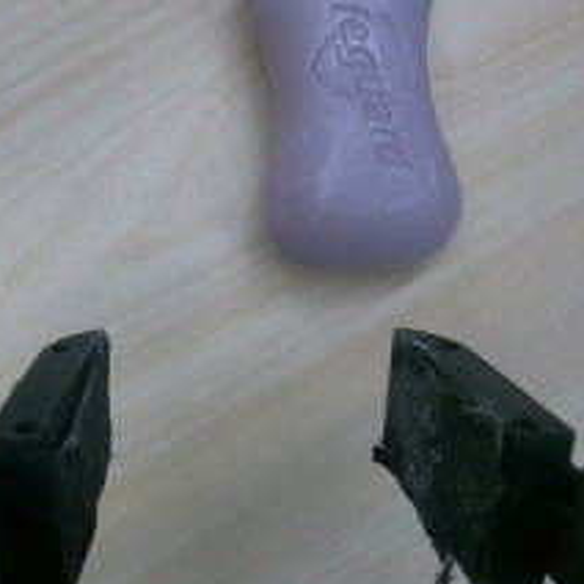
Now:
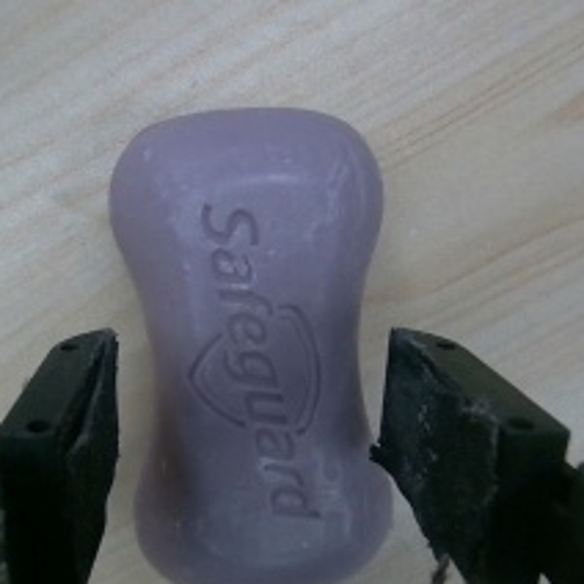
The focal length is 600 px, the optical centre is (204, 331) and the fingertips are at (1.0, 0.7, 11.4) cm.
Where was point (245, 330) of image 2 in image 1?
[352, 30]
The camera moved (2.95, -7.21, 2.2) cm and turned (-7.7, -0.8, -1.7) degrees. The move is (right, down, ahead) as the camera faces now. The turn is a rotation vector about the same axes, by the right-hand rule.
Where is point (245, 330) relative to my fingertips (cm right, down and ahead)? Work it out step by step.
In image 1: (352, 30)
Lens distortion: small
Without the rotation = (352, 30) rotated by (7.7, 0.8, 1.7) degrees = (384, -75)
Parallax in y = -75 − 330 = -405 px
Pixels from centre = -75 − 331 = -406 px
Depth = (focal length × move down − pixels from centre × move ahead) / parallax = (600 × (-7.21) − (-406) × 2.2) / (-405) = (-4326 − (-893.2)) / (-405) = -3432.8 / (-405) = 8.5 cm
Right of the camera = (x − centre x) × depth / focal length = (245 − 204) × 8.5 / 600 = 0.6 cm
Down from the camera = (y − centre y) × depth / focal length = (330 − 331) × 8.5 / 600 = 0.0 cm
From the fingertips = (right, down, depth) − fingertips = (0.6, 0.0, 8.5) − (1.0, 0.7, 11.4) = (-0.4, -0.7, -2.9) cm
Would closing now pinch that exact spot? maybe
